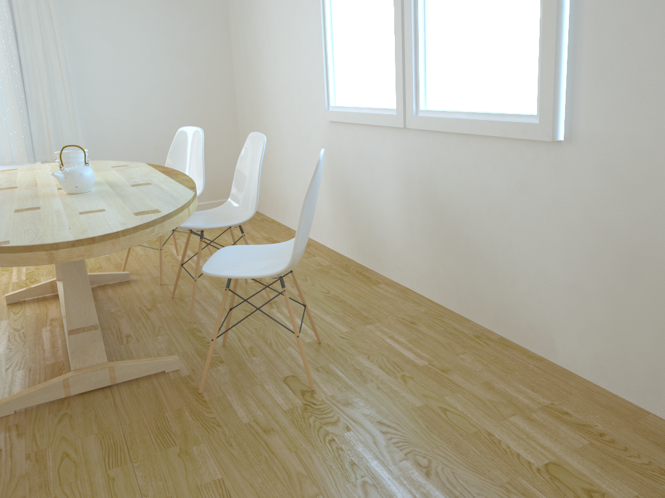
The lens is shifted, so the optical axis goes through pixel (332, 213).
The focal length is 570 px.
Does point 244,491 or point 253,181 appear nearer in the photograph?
point 244,491

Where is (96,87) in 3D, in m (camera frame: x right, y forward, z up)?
(-1.97, 4.80, 1.05)

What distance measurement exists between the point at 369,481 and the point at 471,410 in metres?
0.52

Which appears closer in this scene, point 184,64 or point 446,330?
point 446,330

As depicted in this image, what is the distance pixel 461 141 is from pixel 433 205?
15.6 inches

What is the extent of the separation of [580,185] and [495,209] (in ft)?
1.51

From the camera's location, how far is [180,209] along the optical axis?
7.05ft

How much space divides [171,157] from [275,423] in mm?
2322

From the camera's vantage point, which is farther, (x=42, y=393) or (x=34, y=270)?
(x=34, y=270)

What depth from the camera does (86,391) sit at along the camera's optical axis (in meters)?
2.26

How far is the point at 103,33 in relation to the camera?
4.75 metres

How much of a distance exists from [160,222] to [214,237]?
249 cm

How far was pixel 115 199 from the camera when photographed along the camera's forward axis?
2.35 meters

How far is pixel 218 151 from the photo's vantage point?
5381 mm

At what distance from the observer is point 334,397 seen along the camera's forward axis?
2.15 m

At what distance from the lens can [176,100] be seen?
5115 mm

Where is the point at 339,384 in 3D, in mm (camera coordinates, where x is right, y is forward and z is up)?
(29, 2246, -671)

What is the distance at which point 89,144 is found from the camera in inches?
191

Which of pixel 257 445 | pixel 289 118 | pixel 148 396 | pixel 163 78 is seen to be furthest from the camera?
pixel 163 78

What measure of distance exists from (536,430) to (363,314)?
114 cm

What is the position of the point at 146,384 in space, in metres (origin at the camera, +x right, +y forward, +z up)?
(-0.75, 2.32, -0.69)

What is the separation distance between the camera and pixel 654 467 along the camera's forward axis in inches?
66.9

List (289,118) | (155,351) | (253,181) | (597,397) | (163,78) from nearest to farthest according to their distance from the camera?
(597,397) → (155,351) → (253,181) → (289,118) → (163,78)
